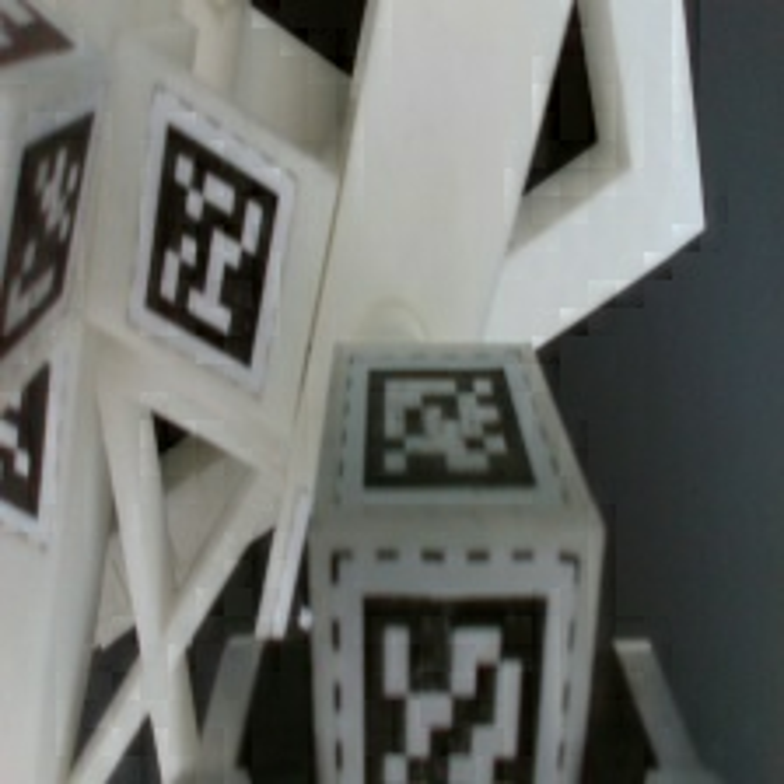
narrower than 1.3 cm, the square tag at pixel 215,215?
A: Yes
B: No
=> B
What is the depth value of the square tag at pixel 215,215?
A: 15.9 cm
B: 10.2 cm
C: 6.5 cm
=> B
